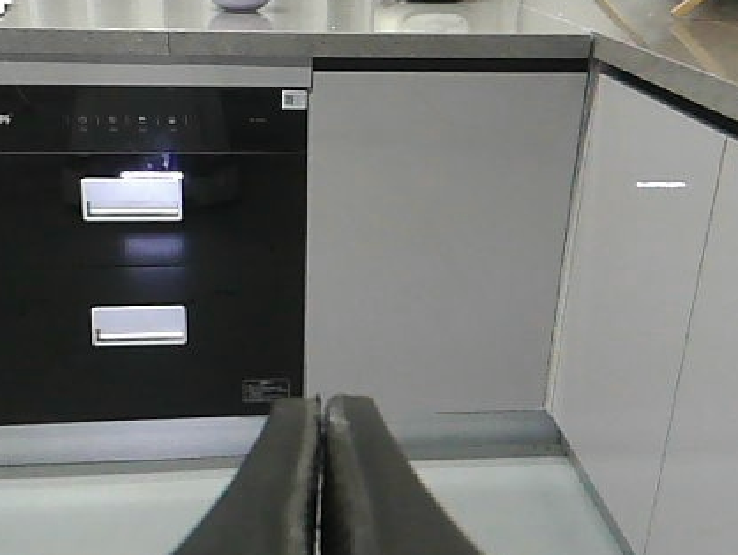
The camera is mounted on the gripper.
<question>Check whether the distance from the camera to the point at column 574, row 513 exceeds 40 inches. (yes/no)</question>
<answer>yes</answer>
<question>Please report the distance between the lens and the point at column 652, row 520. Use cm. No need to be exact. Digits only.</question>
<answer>129</answer>
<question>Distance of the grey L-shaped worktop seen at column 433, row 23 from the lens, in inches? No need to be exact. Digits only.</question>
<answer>59</answer>
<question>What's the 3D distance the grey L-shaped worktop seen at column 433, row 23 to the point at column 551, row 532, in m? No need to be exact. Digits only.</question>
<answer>0.90</answer>
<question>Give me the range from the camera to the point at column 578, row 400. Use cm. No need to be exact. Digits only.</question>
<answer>156</answer>
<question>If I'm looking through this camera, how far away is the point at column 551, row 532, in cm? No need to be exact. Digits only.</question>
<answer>155</answer>
